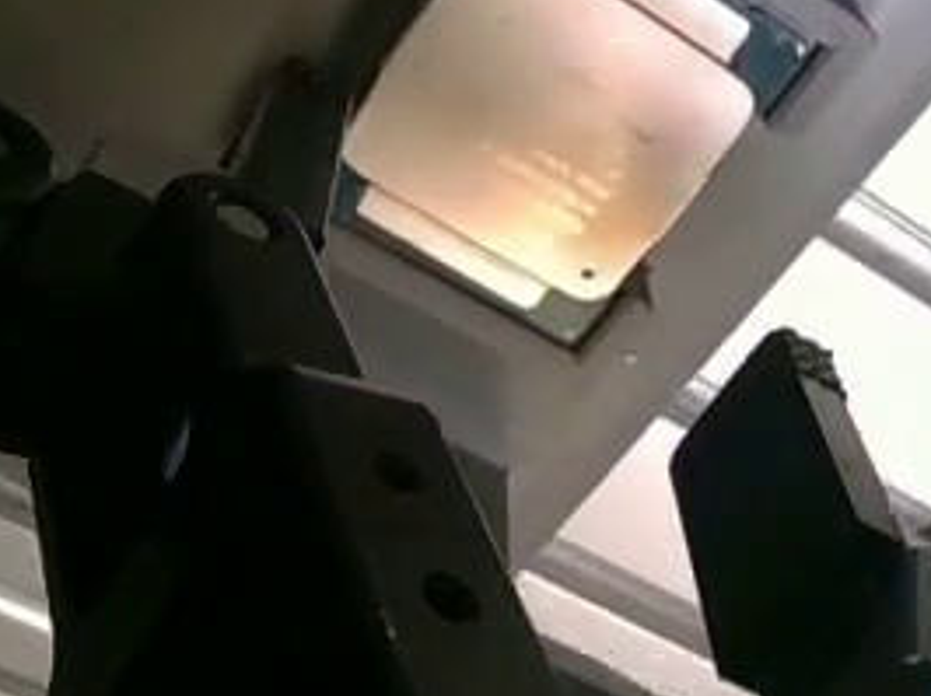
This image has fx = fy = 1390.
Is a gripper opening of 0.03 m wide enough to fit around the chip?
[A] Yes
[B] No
[B] No
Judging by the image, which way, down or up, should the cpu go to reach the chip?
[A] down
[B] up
[A] down
